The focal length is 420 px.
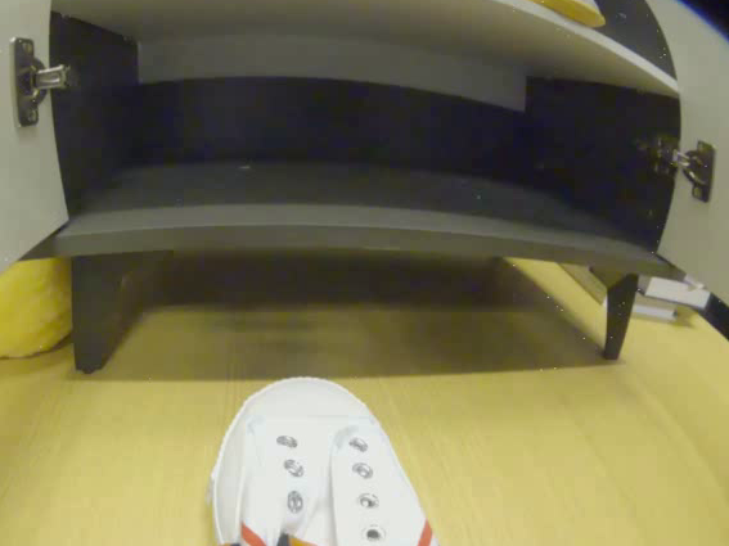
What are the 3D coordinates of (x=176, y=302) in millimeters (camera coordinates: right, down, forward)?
(-164, 27, 333)

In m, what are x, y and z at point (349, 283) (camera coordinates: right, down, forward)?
(-0.015, 0.011, 0.400)

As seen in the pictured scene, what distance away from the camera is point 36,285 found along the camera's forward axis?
207mm

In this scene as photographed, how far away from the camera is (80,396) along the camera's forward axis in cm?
21.2

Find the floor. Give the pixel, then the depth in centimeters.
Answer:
(1, 497), 12.4 centimeters

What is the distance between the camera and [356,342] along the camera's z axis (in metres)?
0.311

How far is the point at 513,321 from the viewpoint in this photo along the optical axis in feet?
1.228

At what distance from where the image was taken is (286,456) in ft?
0.483

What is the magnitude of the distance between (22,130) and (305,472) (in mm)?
221

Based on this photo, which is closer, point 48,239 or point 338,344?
point 48,239

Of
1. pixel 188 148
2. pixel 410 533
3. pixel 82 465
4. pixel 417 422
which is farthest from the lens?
pixel 188 148

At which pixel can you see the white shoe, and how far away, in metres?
(329, 497), 0.135 metres

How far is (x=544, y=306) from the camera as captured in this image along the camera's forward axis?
0.417 meters

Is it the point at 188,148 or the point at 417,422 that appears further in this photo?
the point at 188,148

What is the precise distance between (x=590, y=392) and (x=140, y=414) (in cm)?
34.0

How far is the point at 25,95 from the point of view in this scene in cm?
13.0

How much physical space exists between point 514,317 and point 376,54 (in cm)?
33.6

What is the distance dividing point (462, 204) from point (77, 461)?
0.312 m

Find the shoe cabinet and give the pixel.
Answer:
[349, 215]

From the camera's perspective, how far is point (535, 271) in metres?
0.501
